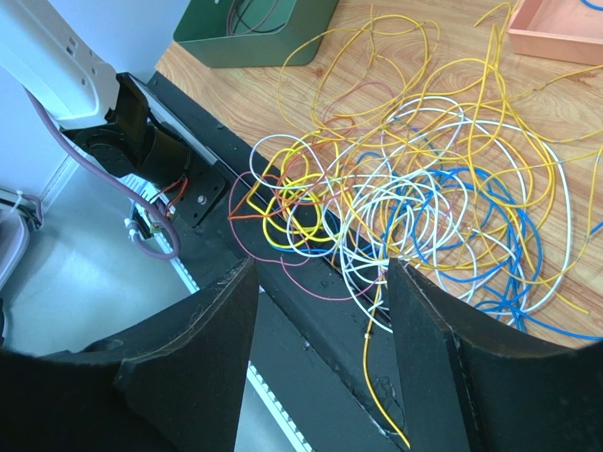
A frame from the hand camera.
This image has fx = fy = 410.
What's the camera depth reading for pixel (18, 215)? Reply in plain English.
737 millimeters or so.
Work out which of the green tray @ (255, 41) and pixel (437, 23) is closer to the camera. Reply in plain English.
Pixel (437, 23) is closer.
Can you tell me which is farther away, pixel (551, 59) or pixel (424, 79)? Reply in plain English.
That's pixel (424, 79).
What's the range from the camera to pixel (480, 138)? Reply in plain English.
Looks like 331 millimeters.
